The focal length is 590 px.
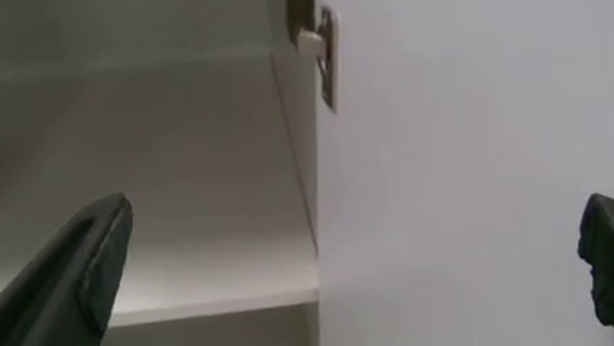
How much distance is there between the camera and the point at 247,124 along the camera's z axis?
69.8cm

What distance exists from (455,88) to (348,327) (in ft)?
0.839

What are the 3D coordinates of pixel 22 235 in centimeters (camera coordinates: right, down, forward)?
(-27.2, 6.0, 55.4)

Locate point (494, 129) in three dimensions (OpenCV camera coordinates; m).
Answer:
(0.060, -0.014, 0.190)

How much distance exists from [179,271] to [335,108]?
0.239 metres

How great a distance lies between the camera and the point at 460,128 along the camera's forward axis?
213mm

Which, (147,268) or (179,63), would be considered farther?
(179,63)

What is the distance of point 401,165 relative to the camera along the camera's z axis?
0.272 m

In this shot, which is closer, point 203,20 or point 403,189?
point 403,189

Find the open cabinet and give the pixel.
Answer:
(18, 117)

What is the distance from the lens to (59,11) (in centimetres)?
74.6

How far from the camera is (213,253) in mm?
526

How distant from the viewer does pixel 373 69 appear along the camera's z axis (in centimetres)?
28.3

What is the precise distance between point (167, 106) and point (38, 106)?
0.515ft

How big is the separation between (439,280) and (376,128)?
3.31 inches

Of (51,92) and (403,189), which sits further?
(51,92)

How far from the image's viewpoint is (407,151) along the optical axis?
0.262 meters

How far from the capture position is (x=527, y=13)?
0.166 metres
